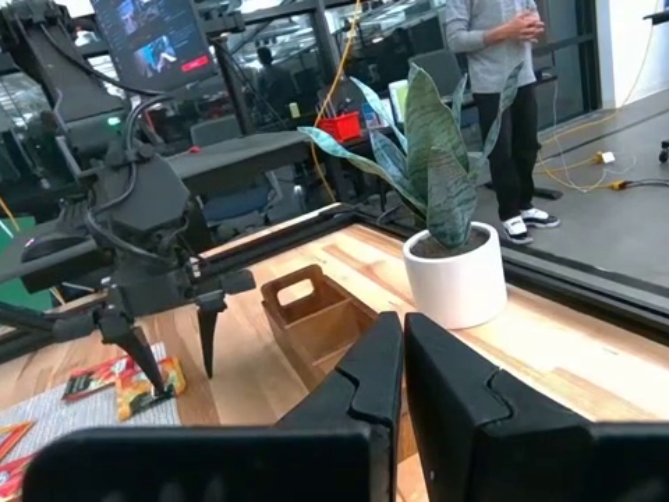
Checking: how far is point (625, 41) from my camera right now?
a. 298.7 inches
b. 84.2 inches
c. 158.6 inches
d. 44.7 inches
c
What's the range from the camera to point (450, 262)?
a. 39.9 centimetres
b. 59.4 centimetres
a
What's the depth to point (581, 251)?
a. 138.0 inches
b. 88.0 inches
b
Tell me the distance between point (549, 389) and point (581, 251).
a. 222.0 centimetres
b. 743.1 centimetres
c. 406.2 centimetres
a
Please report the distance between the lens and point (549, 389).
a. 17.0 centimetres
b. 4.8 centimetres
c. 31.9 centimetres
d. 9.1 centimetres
c
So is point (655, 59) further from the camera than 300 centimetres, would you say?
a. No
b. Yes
b
